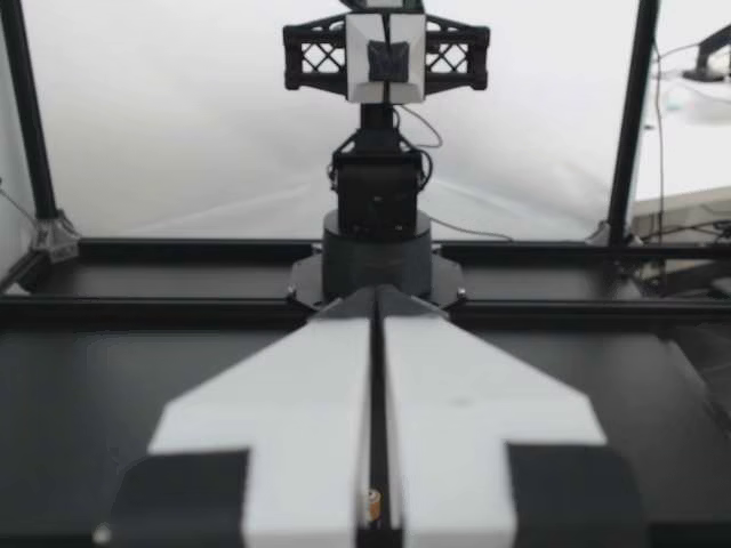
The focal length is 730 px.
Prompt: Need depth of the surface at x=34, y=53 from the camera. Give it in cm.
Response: 81.4

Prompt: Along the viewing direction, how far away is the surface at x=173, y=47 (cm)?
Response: 81.8

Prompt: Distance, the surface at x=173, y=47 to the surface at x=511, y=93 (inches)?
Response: 15.3

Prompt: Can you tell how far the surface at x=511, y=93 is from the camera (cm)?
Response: 85.3

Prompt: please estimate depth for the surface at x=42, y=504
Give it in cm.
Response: 52.4

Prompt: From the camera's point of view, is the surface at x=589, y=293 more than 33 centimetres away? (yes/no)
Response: yes

